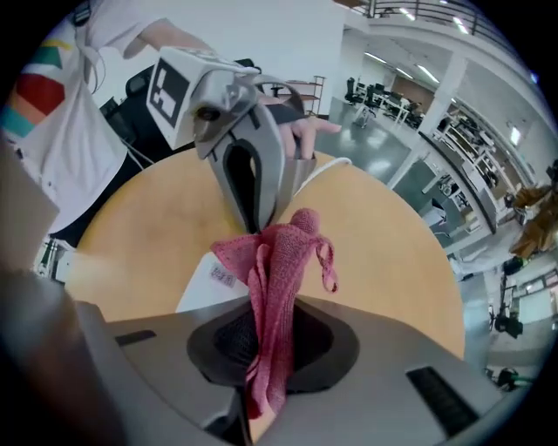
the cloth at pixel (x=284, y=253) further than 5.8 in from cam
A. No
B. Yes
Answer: A
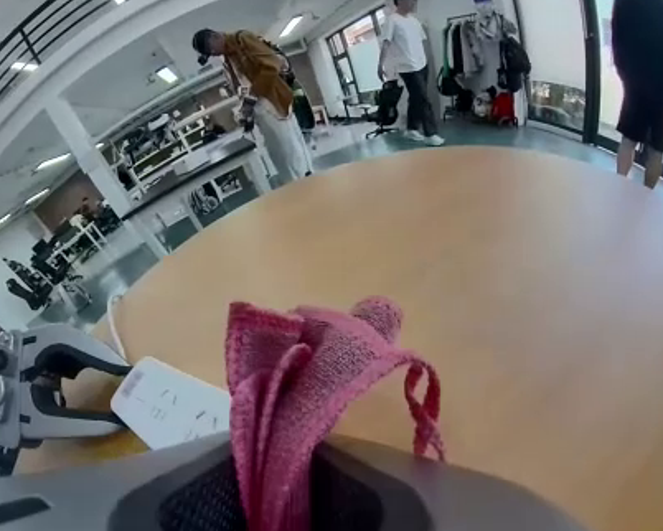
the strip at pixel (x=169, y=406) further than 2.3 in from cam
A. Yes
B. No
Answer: A
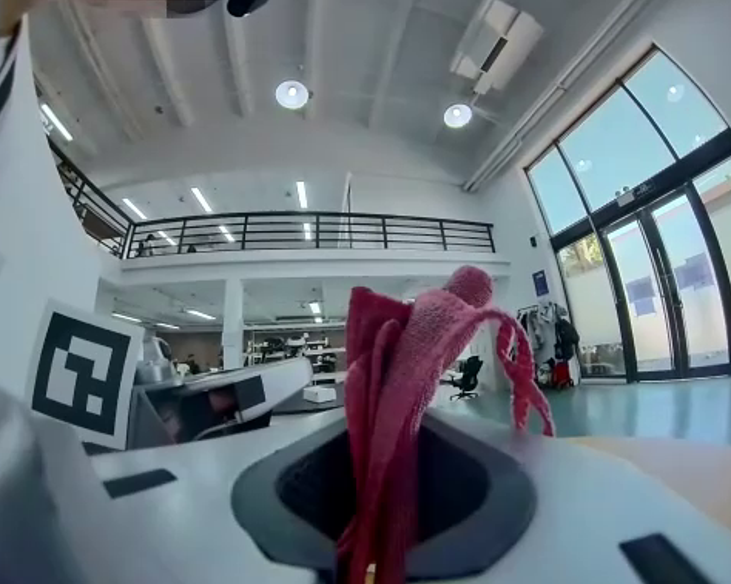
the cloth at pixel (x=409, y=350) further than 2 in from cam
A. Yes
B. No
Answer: A
